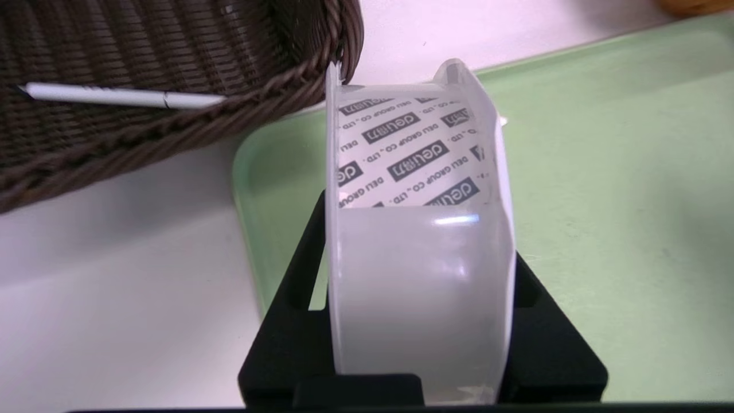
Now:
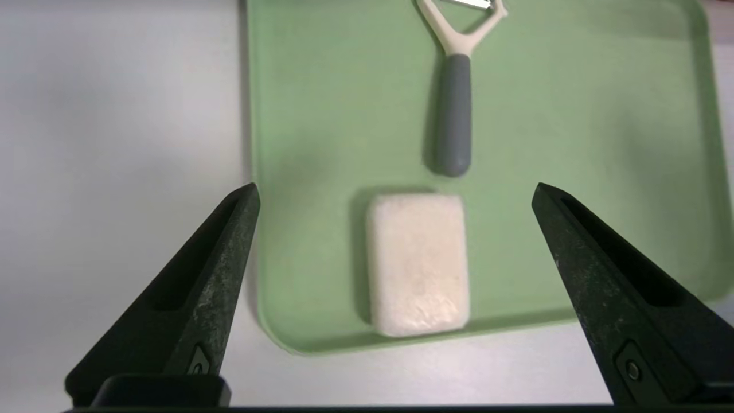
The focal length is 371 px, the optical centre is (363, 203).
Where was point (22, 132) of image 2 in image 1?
[78, 374]
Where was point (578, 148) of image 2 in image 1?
[624, 232]
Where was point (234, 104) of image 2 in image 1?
[248, 296]
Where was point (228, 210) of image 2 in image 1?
on the gripper
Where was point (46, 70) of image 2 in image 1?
[86, 312]
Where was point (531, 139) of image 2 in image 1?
[565, 239]
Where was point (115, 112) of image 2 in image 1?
[147, 334]
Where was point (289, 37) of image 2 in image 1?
[283, 213]
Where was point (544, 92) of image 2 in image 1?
[567, 180]
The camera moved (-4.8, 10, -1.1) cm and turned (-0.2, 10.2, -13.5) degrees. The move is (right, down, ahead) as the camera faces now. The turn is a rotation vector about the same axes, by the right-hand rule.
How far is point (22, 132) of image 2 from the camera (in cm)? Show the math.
In image 1: (78, 374)
Lens distortion: small
Corrected for the turn = (78, 374) rotated by (0.2, -10.2, 13.5) degrees = (-86, 311)
Parallax in y = 311 − 132 = 179 px
Pixels from centre = 311 − 203 = 108 px
Depth = (focal length × move down − pixels from centre × move ahead) ÷ parallax = (371 × 10 − 108 × (-1.1)) ÷ 179 = (3710 − (-118.8)) ÷ 179 = 3828.8 ÷ 179 = 21.4 cm
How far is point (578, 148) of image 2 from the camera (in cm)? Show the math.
In image 1: (624, 232)
Lens distortion: small
Corrected for the turn = (624, 232) rotated by (0.2, -10.2, 13.5) degrees = (524, 275)
Parallax in y = 275 − 148 = 127 px
Pixels from centre = 275 − 203 = 72 px
Depth = (focal length × move down − pixels from centre × move ahead) ÷ parallax = (371 × 10 − 72 × (-1.1)) ÷ 127 = (3710 − (-79.2)) ÷ 127 = 3789.2 ÷ 127 = 29.8 cm
